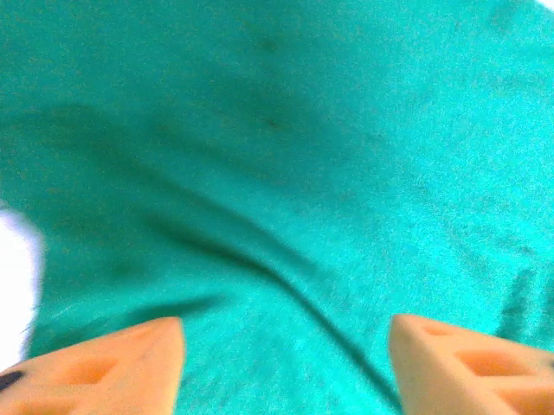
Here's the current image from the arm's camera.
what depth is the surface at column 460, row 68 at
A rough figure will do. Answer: 16 cm
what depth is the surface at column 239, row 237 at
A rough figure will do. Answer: 13 cm
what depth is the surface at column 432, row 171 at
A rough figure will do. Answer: 16 cm
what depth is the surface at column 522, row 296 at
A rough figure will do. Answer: 20 cm
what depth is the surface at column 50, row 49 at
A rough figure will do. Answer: 10 cm
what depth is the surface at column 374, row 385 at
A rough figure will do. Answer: 16 cm
